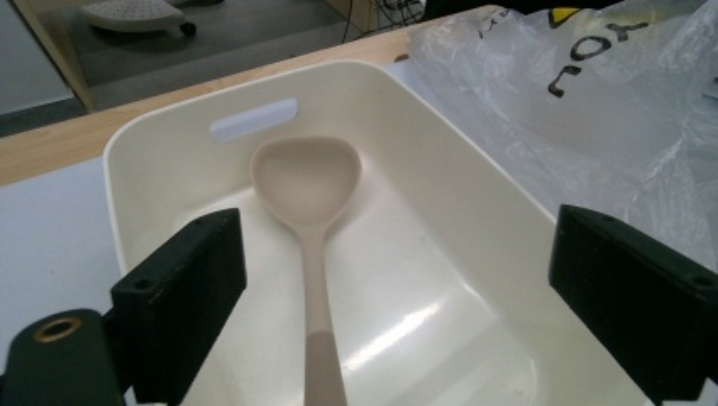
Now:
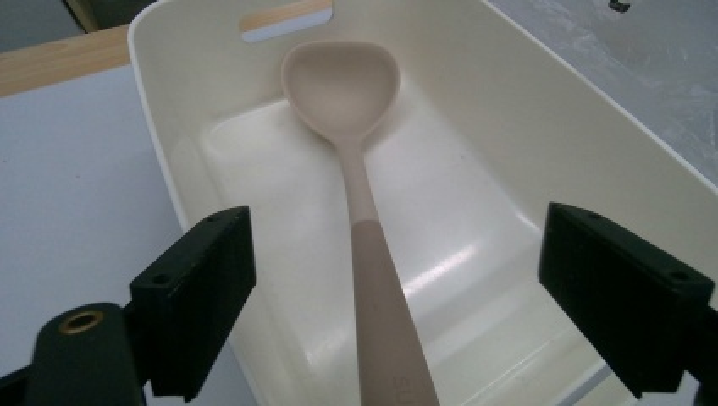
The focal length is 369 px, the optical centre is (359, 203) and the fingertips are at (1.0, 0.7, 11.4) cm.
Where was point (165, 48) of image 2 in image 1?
[139, 156]
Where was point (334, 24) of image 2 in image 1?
[299, 121]
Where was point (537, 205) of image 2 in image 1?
[489, 285]
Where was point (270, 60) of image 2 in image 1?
[239, 154]
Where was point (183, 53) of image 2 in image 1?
[157, 157]
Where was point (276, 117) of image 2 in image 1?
[245, 206]
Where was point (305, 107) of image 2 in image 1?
[272, 198]
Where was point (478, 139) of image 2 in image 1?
[435, 222]
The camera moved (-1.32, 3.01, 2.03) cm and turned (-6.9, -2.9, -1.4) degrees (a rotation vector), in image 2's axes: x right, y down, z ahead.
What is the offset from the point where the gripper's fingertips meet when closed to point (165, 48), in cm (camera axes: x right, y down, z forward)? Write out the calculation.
Match in image 1: (139, 156)
Lens distortion: small
Without the rotation = (139, 156) rotated by (6.9, 2.9, 1.4) degrees = (161, 107)
Parallax in y = 107 − 48 = 59 px
Pixels from centre = 107 − 203 = -96 px
Depth = (focal length × move down − pixels from centre × move ahead) / parallax = (369 × 3.01 − (-96) × 2.03) / 59 = (1110.69 − (-194.88)) / 59 = 1305.57 / 59 = 22.1 cm
Right of the camera ≈ -11.8 cm
Down from the camera ≈ -9.4 cm
Offset = (right, down, depth) − fingertips = (-11.8, -9.4, 22.1) − (1.0, 0.7, 11.4) = (-12.8, -10.1, 10.7) cm
Would closing now pinch that exact spot? no
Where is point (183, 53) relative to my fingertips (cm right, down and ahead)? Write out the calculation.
Match in image 1: (157, 157)
Lens distortion: small
Without the rotation = (157, 157) rotated by (6.9, 2.9, 1.4) degrees = (178, 108)
Parallax in y = 108 − 53 = 55 px
Pixels from centre = 108 − 203 = -95 px
Depth = (focal length × move down − pixels from centre × move ahead) / parallax = (369 × 3.01 − (-95) × 2.03) / 55 = (1110.69 − (-192.85)) / 55 = 1303.54 / 55 = 23.7 cm
Right of the camera ≈ -11.4 cm
Down from the camera ≈ -9.7 cm
Offset = (right, down, depth) − fingertips = (-11.4, -9.7, 23.7) − (1.0, 0.7, 11.4) = (-12.4, -10.4, 12.3) cm
Would closing now pinch that exact spot? no
